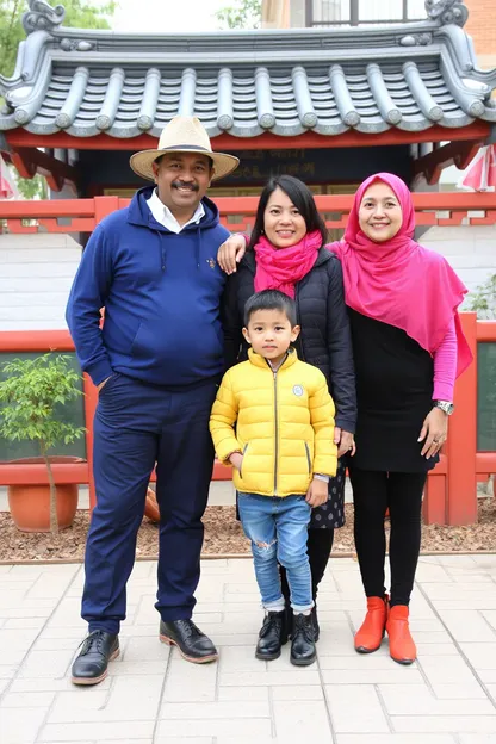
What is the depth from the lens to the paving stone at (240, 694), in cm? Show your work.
Edge pixels: (218, 694), (268, 694)
Real size across the view ≈ 18.4 cm
Apparent size = 268 - 218 = 50 px
Focal length ≈ 830 px
Distance from the camera = focal length × real size / apparent size = 830 × 18.4 / 50 = 305.4 cm
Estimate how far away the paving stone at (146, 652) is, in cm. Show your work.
Edge pixels: (115, 660), (168, 660)
Real size across the view ≈ 22.3 cm
Apparent size = 168 - 115 = 53 px
Distance from the camera = focal length × real size / apparent size = 830 × 22.3 / 53 = 349.2 cm
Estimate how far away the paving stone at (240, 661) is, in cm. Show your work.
Edge pixels: (219, 664), (267, 663)
Real size across the view ≈ 19.7 cm
Apparent size = √((267 - 219)² + (664 - 663)²) = 48 px
Distance from the camera = focal length × real size / apparent size = 830 × 19.7 / 48 = 340.6 cm
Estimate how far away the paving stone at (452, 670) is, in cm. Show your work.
Edge pixels: (418, 657), (479, 684)
Real size across the view ≈ 26.3 cm
Apparent size = √((479 - 418)² + (684 - 657)²) = 67 px
Distance from the camera = focal length × real size / apparent size = 830 × 26.3 / 67 = 325.8 cm
